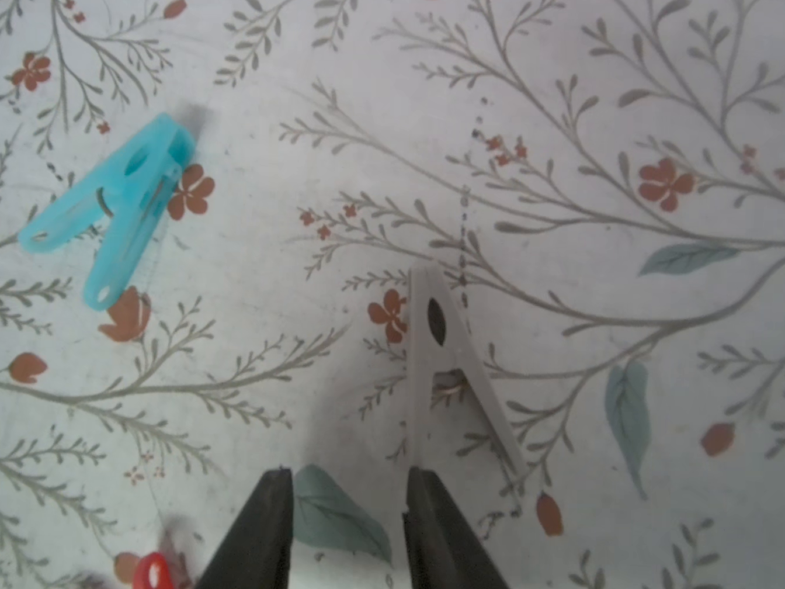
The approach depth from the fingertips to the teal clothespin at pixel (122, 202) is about 4.6 cm.
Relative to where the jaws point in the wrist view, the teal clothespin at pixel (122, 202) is 5.4 cm up.
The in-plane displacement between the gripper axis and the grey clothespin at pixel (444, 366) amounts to 2.7 cm right and 1.5 cm up.
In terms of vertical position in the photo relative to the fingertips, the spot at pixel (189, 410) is further up.
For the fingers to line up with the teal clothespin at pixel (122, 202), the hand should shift 6.5 cm left.
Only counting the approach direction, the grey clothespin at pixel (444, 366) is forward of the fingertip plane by 2.8 cm.
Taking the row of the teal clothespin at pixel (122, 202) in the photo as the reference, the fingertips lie below it.
